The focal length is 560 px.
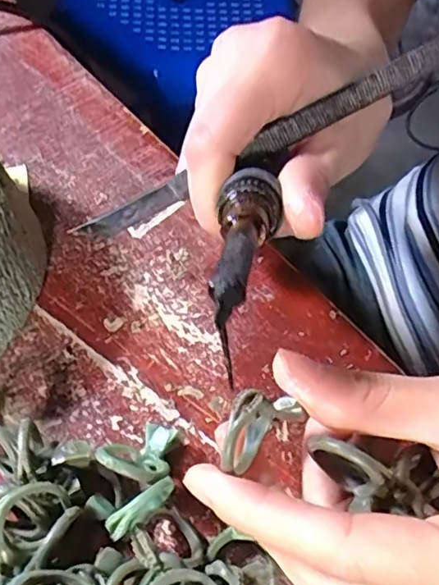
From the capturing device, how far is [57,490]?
0.16 m

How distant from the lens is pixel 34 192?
9.54 inches

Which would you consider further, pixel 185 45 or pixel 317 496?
pixel 185 45

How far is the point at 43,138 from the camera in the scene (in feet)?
0.85

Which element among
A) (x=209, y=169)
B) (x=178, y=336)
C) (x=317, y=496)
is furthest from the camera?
(x=178, y=336)

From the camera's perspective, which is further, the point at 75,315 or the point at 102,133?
the point at 102,133

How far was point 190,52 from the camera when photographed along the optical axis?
0.78m

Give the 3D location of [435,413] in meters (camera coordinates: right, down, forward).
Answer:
(0.055, 0.031, 0.139)

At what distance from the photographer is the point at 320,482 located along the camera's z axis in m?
0.15

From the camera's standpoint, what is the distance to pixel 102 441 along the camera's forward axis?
0.19 m

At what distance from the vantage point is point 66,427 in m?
0.19

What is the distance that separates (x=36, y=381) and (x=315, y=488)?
0.344 feet

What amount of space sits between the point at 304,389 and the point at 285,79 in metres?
0.10

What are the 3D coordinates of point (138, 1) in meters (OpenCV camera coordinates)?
(-0.108, -0.384, 0.812)

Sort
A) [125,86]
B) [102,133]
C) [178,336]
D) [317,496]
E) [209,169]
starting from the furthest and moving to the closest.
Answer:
[125,86]
[102,133]
[178,336]
[209,169]
[317,496]

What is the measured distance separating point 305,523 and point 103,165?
7.10 inches

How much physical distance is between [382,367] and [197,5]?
29.73 inches

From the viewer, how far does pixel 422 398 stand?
14.1 cm

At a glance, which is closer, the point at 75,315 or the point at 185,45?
the point at 75,315

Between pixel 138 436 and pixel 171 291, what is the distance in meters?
0.06

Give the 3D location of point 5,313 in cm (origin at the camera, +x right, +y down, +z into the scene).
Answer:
(-7.4, 0.8, 19.6)

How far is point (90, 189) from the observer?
0.804 ft

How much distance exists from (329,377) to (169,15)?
2.525 ft
